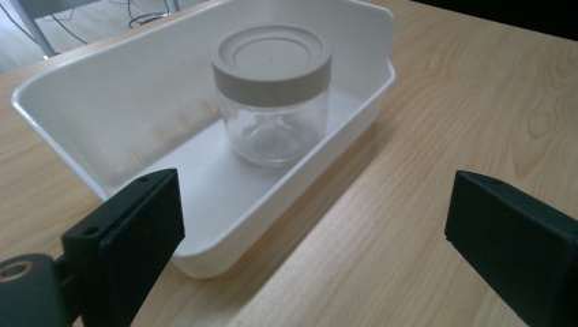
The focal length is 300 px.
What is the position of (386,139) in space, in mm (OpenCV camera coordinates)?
(87, -22, 264)

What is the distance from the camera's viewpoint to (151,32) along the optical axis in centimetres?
21.2

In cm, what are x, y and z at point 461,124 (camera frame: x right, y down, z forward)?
(16.1, -3.7, 27.5)

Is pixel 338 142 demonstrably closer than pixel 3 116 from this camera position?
Yes

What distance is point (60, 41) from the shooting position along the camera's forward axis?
1740 millimetres

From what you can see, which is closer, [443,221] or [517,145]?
[443,221]

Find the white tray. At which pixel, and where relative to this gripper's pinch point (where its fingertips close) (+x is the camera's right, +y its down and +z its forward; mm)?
(123, 87), offset (-129, -62, 99)

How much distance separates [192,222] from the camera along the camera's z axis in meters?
0.212

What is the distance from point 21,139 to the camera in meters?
0.278

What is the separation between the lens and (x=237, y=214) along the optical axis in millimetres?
216

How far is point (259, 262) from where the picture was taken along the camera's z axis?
0.629 feet

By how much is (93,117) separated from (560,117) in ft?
1.316

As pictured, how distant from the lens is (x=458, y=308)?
170 millimetres

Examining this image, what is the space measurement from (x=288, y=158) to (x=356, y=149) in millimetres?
69

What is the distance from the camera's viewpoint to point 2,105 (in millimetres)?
314

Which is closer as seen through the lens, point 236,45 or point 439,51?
point 236,45

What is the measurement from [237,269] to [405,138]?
180mm

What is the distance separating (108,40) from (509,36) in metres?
0.548
